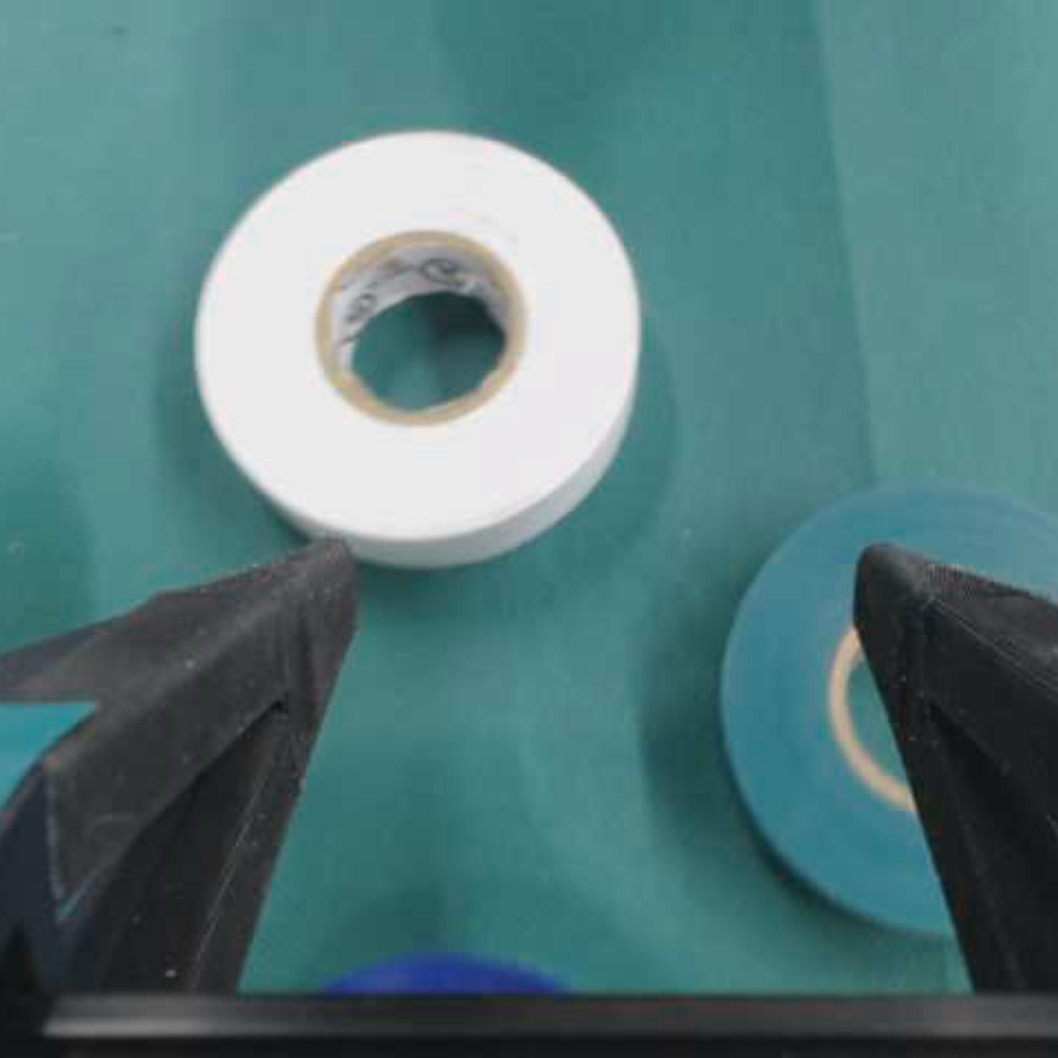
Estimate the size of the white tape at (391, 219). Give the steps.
Physical span ≈ 7.5 cm
Edge pixels: (197, 349), (638, 349)
Apparent span = 638 − 197 = 441 px
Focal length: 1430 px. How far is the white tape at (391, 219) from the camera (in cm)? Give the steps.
Depth = focal length × physical span ÷ apparent span = 1430 × 7.5 ÷ 441 = 24.3 cm
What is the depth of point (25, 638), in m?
0.249
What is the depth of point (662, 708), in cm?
24.3
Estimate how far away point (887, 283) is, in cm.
26.8
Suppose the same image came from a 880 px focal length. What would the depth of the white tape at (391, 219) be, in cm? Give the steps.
Depth = focal length × physical span ÷ apparent span = 880 × 7.5 ÷ 441 = 15.0 cm
